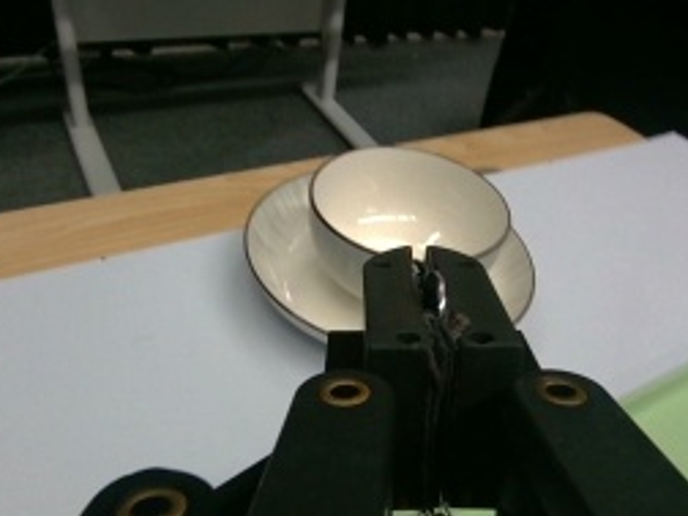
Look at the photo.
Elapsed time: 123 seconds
The surface at (563,219) vs the white bowl at (405,203), which is nearer the lens? Answer: the white bowl at (405,203)
Is the surface at (241,279) at less than 600 mm from the camera? Yes or no? Answer: yes
Straight-line distance, the surface at (460,99) to the white bowl at (405,203)? Answer: about 1925 mm
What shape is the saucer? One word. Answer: Round
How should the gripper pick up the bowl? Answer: Grip it gently by the rim and lift it slowly, since it looks breakable.
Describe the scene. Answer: A black gripper reaches toward a pale, dark-rimmed piece of crockery resting on a matching plate. They sit on a white covering over a wooden table, with a patch of green at the right. Behind the table are a dark floor and grey metal legs.
How much distance separates the camera from the saucer at (282,244)? Answer: about 385 mm
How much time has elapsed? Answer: 123 seconds have elapsed.
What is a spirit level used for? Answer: A spirit level is used to check whether a surface is perfectly horizontal or vertical.
